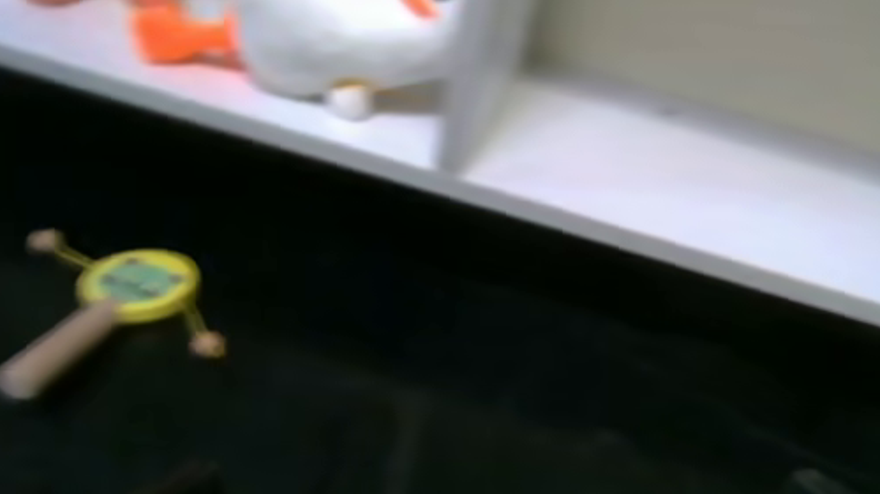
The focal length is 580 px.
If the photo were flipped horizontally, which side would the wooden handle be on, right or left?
right
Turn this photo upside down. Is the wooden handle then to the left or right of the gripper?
right
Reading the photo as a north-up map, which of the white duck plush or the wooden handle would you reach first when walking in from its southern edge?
the wooden handle
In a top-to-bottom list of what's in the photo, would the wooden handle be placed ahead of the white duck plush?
no
